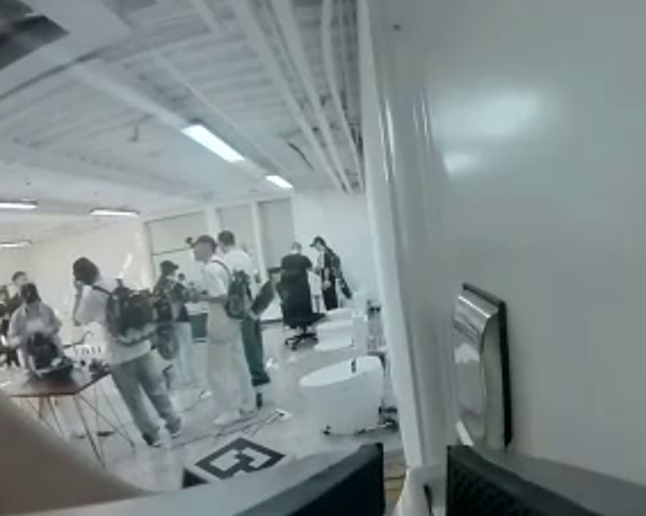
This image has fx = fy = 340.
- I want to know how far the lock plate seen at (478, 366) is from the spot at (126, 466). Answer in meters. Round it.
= 3.31
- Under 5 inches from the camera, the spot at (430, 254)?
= No
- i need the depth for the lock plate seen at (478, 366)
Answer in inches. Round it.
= 7
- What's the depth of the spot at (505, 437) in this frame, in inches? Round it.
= 6
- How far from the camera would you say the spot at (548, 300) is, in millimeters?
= 103
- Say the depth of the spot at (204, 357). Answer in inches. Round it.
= 125
